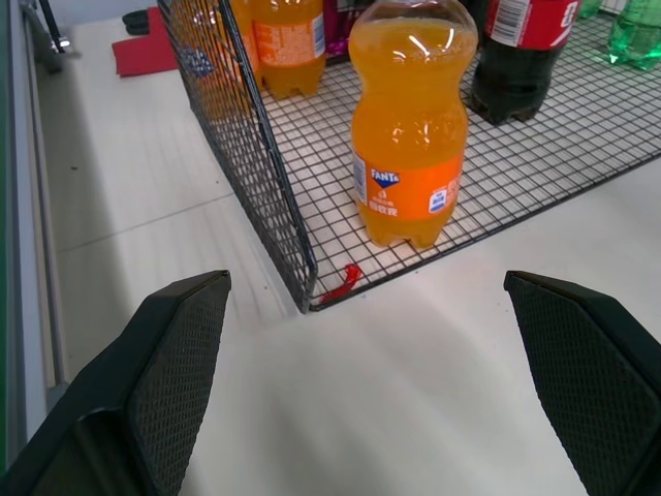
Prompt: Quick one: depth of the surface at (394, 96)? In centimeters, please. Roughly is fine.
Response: The depth is 19 centimeters.

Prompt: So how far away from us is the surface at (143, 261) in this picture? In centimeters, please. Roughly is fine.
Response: 26 centimeters.

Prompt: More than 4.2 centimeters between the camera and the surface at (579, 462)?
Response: yep

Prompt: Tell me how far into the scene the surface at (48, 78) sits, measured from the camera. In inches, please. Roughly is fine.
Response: Looks like 16 inches.

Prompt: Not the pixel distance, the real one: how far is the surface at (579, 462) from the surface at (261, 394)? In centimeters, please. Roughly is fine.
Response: Looks like 15 centimeters.

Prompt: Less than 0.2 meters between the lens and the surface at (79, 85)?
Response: nope

